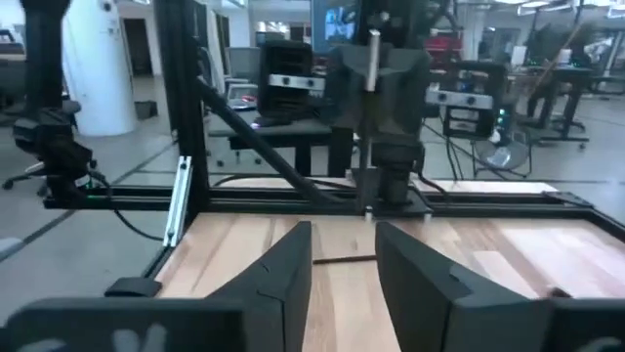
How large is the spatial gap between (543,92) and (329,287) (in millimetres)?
4800

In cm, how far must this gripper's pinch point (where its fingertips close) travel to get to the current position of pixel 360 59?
15.1

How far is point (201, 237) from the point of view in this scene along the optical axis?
0.514 meters

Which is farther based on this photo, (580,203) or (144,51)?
(144,51)

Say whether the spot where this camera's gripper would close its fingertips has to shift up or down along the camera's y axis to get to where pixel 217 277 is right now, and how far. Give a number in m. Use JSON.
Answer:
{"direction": "down", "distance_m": 0.113}

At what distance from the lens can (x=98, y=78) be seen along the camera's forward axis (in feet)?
11.901

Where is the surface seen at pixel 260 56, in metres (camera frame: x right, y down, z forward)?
(-0.045, -0.102, 0.265)

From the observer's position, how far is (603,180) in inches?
124.16

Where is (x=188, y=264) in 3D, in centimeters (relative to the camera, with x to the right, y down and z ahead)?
(-17.5, 12.1, 44.6)

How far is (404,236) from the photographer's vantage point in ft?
0.308

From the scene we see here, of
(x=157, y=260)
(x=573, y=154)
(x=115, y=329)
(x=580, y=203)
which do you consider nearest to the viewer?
(x=115, y=329)

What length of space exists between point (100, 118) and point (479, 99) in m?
4.487

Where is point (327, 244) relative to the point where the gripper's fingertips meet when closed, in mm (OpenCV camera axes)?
(11, 86, 393)

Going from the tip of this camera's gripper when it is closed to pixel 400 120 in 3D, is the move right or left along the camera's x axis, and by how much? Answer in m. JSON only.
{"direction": "right", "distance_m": 0.053}

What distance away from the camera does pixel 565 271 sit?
0.454 meters

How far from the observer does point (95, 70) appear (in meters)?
3.594

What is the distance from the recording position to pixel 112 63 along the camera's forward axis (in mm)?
3663

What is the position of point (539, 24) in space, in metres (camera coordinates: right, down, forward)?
(2.765, -1.878, 3.860)

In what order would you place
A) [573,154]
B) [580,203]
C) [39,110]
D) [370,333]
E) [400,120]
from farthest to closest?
[573,154]
[580,203]
[39,110]
[370,333]
[400,120]

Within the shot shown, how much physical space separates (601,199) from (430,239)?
321.5 cm

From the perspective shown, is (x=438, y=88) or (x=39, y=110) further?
(x=39, y=110)

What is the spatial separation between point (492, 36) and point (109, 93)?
470.9 cm

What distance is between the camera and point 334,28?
1.218 metres

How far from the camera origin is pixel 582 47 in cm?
387.8

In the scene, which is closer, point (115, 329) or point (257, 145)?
point (115, 329)

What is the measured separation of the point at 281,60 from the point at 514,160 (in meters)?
3.516

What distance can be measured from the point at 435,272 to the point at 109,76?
4506mm
